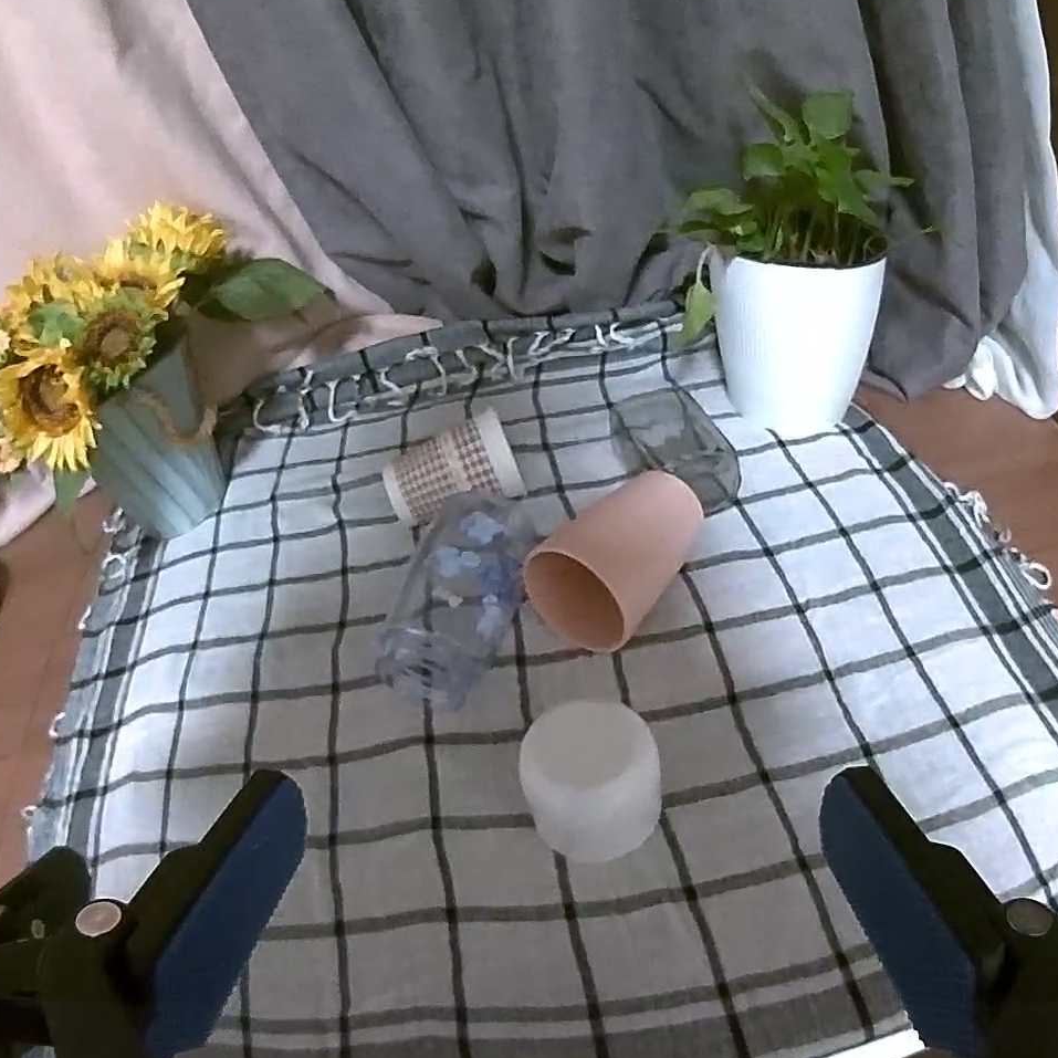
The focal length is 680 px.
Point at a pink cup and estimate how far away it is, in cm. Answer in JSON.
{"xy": [604, 571], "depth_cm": 36.4}
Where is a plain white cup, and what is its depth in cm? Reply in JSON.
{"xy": [592, 765], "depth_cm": 28.9}
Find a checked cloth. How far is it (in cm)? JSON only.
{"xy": [438, 970], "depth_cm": 29.0}
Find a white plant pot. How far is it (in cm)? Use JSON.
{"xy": [794, 326], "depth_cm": 45.1}
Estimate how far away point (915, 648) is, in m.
0.376
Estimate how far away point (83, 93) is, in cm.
36.4
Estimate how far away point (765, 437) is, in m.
0.531
